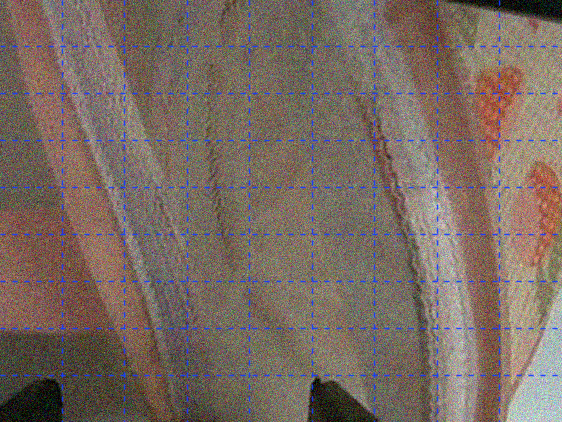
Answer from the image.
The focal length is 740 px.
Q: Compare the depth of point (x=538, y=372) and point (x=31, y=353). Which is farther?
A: Point (x=538, y=372)
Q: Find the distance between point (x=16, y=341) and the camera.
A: 14.1 centimeters
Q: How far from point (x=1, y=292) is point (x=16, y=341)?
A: 1.9 centimeters
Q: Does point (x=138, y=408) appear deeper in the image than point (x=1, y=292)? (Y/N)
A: Y
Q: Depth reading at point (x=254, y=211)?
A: 15.0 centimeters
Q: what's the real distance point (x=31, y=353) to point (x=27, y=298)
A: 2.1 centimeters
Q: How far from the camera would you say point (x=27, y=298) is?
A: 12.7 centimeters
